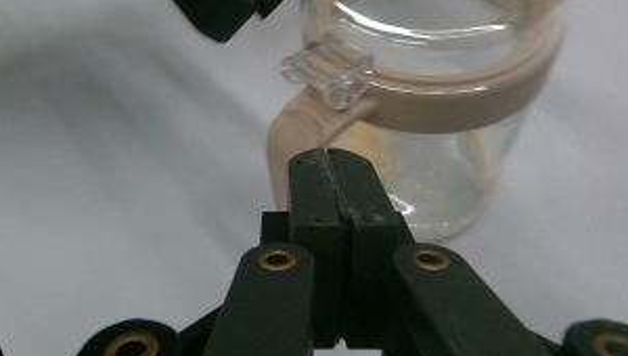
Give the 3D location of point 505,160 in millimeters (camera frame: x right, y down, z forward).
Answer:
(89, -8, 216)

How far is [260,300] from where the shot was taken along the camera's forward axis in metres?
0.062

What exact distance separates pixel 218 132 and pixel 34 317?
123mm

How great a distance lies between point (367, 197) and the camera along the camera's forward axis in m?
0.086

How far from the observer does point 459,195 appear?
0.680ft

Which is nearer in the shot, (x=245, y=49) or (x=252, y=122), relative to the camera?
(x=252, y=122)

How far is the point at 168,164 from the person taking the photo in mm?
237

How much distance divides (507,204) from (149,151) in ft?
0.592

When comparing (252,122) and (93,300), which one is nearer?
(93,300)

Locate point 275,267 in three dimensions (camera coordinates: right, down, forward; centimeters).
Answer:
(-0.6, 1.3, 6.9)

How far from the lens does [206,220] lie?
0.216m

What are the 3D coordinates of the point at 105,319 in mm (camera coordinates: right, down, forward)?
(-90, 61, 194)

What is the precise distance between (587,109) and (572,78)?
0.022 m

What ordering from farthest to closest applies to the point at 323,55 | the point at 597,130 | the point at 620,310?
the point at 597,130
the point at 620,310
the point at 323,55

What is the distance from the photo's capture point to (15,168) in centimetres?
24.6

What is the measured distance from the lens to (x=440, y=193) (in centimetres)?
20.7

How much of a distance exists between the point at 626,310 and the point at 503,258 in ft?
0.147

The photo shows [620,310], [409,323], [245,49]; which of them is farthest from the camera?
[245,49]

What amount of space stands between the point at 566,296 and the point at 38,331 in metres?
0.219

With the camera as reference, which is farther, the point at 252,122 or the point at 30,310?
the point at 252,122

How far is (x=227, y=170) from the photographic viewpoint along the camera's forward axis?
0.231 metres

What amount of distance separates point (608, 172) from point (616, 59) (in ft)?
0.251

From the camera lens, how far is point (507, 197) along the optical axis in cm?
20.8
